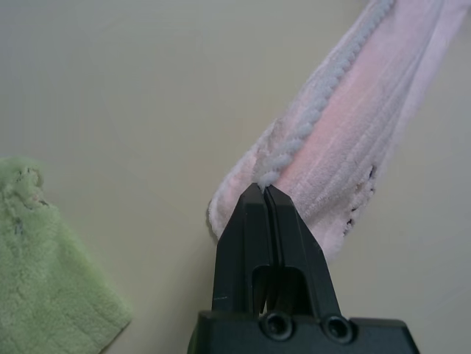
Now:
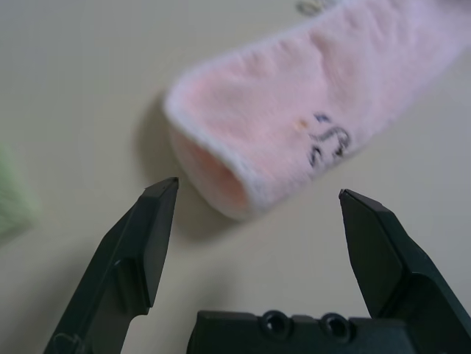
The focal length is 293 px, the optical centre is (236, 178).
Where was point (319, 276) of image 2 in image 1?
[379, 303]
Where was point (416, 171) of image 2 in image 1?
[450, 171]
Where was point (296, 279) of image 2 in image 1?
[357, 311]
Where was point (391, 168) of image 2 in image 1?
[423, 176]
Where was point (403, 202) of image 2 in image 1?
[445, 206]
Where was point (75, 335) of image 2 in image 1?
on the gripper
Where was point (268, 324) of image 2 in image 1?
on the gripper
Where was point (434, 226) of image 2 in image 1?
out of view
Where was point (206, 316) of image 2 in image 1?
on the gripper
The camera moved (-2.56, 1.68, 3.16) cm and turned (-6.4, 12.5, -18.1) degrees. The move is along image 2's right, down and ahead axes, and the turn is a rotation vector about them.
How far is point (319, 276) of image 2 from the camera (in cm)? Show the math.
Same point in image 1: (379, 303)
Lens distortion: small
With the camera's turn undone = (379, 303) rotated by (6.4, -12.5, 18.1) degrees = (268, 284)
Parallax in x = 268 - 319 = -51 px
Pixels from centre = 268 - 236 = 32 px
Depth = (focal length * move right - pixels from centre * move ahead) / parallax = (293 * (-2.56) - 32 * 3.16) / (-51) = (-750.08 - 101.12) / (-51) = -851.2 / (-51) = 16.7 cm
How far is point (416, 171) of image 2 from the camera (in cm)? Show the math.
Same point in image 1: (450, 171)
Lens distortion: small
With the camera's turn undone = (450, 171) rotated by (6.4, -12.5, 18.1) degrees = (362, 191)
Parallax in x = 362 - 416 = -54 px
Pixels from centre = 362 - 236 = 126 px
Depth = (focal length * move right - pixels from centre * move ahead) / parallax = (293 * (-2.56) - 126 * 3.16) / (-54) = (-750.08 - 398.16) / (-54) = -1148.24 / (-54) = 21.3 cm
